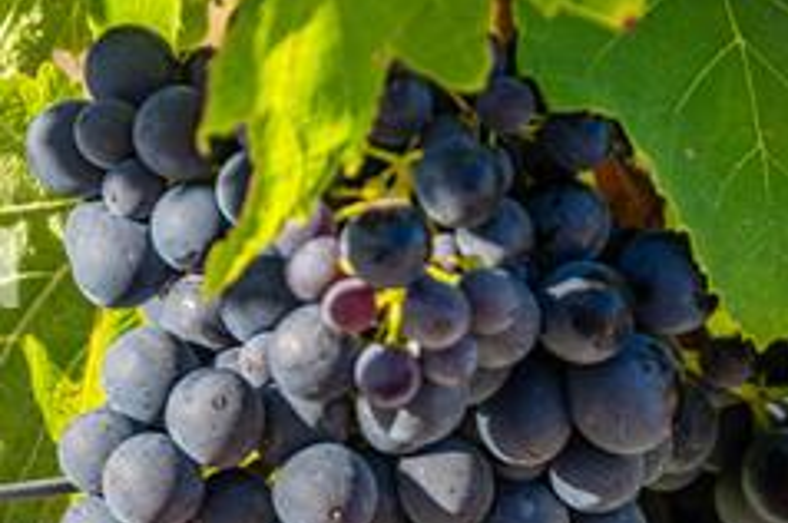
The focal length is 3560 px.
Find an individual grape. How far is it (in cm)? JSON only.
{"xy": [627, 398], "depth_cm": 51.5}
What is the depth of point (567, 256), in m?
0.516
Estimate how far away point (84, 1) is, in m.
0.560
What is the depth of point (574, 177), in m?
0.522
